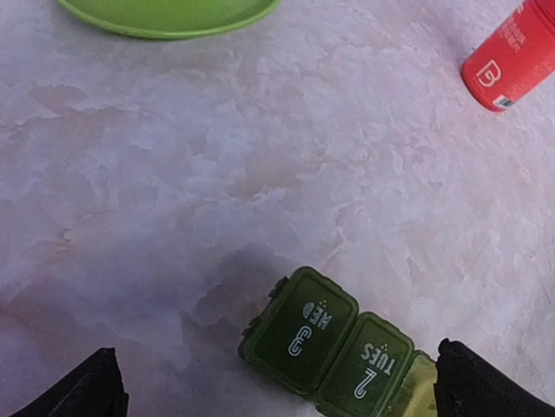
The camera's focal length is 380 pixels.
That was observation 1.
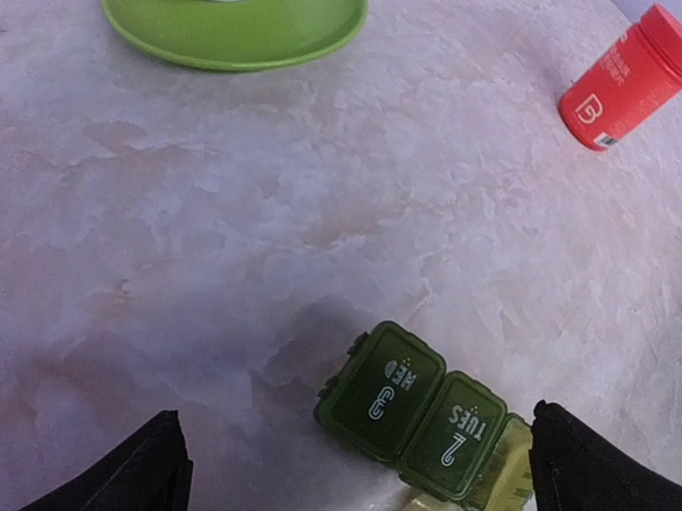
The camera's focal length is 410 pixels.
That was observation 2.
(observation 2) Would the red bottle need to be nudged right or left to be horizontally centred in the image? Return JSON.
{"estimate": "left"}
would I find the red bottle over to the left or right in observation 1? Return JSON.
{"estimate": "right"}
